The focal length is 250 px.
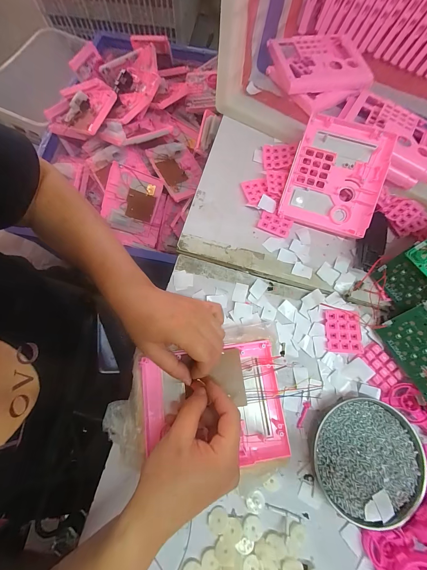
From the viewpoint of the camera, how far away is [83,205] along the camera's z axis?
1.059 ft

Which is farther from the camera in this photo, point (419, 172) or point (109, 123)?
point (109, 123)

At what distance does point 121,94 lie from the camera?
74.6cm

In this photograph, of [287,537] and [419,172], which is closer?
[287,537]

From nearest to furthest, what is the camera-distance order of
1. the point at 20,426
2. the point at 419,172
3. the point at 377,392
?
the point at 20,426, the point at 377,392, the point at 419,172

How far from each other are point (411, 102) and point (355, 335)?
1.551ft

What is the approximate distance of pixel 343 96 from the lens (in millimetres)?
452

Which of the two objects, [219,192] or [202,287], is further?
[219,192]

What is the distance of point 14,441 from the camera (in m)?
0.220

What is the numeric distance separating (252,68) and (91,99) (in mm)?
523

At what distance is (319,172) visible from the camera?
15.35 inches

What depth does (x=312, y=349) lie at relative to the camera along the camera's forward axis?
0.359 meters

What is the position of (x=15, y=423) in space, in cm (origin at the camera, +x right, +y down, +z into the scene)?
(-17.4, 12.1, 21.9)

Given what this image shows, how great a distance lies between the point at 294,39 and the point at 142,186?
43.7cm

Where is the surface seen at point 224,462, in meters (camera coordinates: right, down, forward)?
(0.009, 0.149, 0.209)

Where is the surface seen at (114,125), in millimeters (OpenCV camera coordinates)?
(-262, -424, 662)

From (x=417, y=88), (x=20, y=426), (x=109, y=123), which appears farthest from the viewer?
(x=109, y=123)

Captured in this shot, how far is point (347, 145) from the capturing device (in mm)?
391

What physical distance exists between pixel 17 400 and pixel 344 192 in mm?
491

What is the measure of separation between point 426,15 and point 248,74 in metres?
0.321

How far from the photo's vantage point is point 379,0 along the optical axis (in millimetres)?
449

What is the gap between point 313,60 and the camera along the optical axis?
454 mm

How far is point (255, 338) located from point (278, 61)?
20.41 inches
